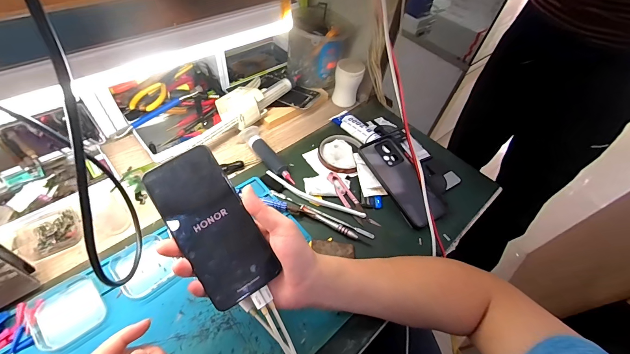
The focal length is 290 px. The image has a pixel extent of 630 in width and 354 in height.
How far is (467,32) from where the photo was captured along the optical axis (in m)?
0.956

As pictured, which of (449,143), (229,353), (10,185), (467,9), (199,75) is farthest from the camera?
(449,143)

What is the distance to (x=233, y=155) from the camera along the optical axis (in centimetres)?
50.5

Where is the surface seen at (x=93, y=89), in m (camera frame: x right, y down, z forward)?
(-0.329, -0.130, 0.439)

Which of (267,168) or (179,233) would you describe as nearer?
(179,233)

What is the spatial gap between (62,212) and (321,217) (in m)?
0.350

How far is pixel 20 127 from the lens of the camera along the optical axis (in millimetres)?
476

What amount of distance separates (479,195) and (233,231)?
1.352ft

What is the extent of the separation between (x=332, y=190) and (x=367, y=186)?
58 millimetres

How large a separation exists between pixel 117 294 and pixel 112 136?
266mm

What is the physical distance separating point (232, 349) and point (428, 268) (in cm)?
24.0

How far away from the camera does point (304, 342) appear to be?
33.7 centimetres

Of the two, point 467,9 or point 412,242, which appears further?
point 467,9

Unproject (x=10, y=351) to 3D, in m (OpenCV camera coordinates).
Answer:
(-0.311, 0.178, 0.301)

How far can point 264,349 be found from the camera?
0.329 meters

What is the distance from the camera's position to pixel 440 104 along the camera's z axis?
3.837 ft

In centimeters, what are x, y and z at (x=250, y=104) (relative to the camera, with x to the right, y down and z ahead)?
(-10.9, -12.3, 49.8)

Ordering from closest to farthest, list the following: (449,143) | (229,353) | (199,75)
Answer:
(229,353) → (199,75) → (449,143)

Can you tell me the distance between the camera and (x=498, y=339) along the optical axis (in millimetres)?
320

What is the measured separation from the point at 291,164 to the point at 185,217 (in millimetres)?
235

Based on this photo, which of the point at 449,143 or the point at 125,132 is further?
the point at 449,143

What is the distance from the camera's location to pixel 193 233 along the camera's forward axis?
11.53 inches

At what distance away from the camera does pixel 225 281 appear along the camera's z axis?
0.290 meters
